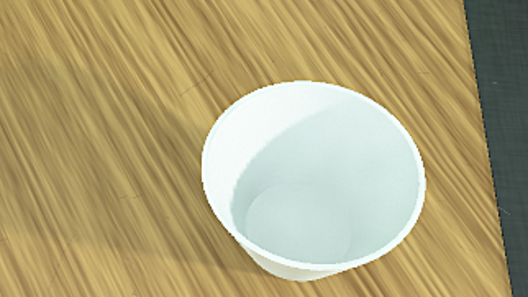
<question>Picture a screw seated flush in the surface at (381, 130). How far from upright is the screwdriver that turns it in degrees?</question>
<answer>69</answer>
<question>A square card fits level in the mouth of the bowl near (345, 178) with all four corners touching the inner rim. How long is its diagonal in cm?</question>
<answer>8</answer>
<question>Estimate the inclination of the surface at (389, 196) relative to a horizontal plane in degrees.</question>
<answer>69</answer>
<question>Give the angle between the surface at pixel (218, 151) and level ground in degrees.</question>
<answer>68</answer>
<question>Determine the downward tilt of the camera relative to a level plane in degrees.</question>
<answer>54</answer>
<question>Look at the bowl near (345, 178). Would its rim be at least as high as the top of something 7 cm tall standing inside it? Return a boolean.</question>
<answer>false</answer>
